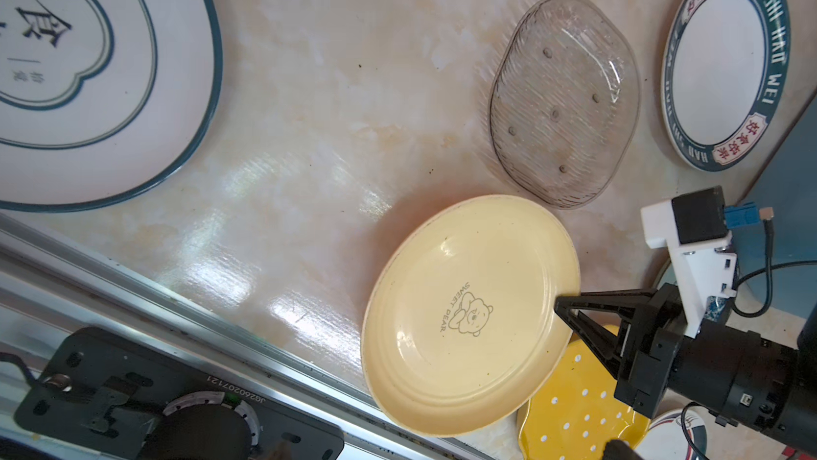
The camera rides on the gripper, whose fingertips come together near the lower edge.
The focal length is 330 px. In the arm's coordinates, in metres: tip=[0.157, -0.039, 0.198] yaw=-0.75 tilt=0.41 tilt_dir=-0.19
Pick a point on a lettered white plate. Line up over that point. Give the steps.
Lettered white plate: at (105, 51)
Spot straight below the gripper: (364, 276)
Gap right in the image ≈ -0.134 m
Gap up in the image ≈ 0.136 m
Image right, in the arm's axes = (cos(yaw), sin(yaw)) = (cos(-0.75), sin(-0.75)) = (0.732, -0.682)
Image up, in the arm's axes = (-sin(yaw), cos(yaw)) = (0.682, 0.732)
Move = gap right * image right + gap up * image up = -0.134 * (0.732, -0.682) + 0.136 * (0.682, 0.732) = (-0.005, 0.191) m
Goal = tip + move = (0.157, -0.039) + (-0.005, 0.191) = (0.152, 0.152) m
Length of the move = sqrt((-0.005)^2 + 0.191^2) = 0.191 m
Lined up already (within 0.02 m)? 0.191 >= 0.02, so no
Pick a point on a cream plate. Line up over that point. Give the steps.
Cream plate: at (463, 333)
Spot straight below the gripper: (364, 276)
Gap right in the image ≈ 0.083 m
Gap up in the image ≈ -0.055 m
Image right, in the arm's axes = (cos(yaw), sin(yaw)) = (cos(-0.75), sin(-0.75)) = (0.732, -0.682)
Image up, in the arm's axes = (-sin(yaw), cos(yaw)) = (0.682, 0.732)
Move = gap right * image right + gap up * image up = 0.083 * (0.732, -0.682) + (-0.055) * (0.682, 0.732) = (0.023, -0.097) m
Goal = tip + move = (0.157, -0.039) + (0.023, -0.097) = (0.180, -0.136) m
Length of the move = sqrt(0.023^2 + (-0.097)^2) = 0.100 m
Lined up already (within 0.02 m)? 0.100 >= 0.02, so no
